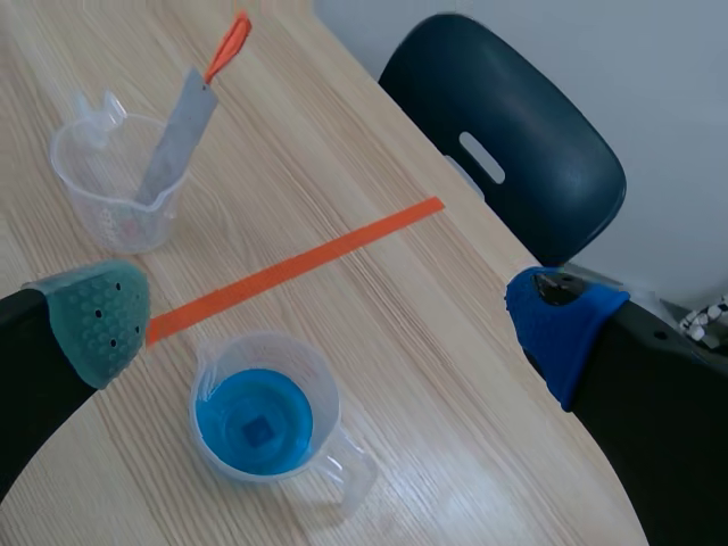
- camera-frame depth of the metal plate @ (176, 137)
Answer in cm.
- 35.1cm.
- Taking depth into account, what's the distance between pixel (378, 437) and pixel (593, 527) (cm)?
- 22.2cm.
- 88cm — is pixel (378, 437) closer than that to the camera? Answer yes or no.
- Yes.
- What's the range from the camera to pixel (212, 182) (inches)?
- 18.1in.
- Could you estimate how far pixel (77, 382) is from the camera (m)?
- 0.088m.
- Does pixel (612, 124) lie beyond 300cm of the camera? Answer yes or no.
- No.
